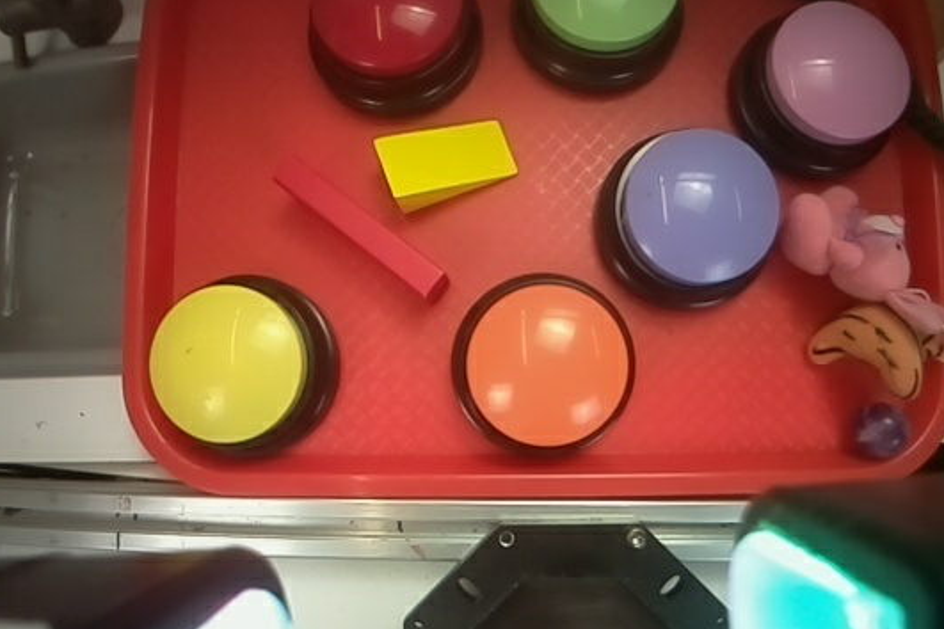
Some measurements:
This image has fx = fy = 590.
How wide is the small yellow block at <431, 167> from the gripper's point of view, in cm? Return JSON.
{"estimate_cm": 3.2}
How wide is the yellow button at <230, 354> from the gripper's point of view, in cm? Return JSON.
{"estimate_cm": 7.0}
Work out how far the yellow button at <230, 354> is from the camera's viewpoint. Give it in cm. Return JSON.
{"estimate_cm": 25.3}
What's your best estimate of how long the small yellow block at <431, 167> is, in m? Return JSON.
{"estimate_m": 0.061}
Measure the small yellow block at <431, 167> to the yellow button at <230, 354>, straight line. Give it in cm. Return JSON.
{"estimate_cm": 12.4}
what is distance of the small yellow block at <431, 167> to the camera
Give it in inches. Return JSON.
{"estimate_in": 10.7}
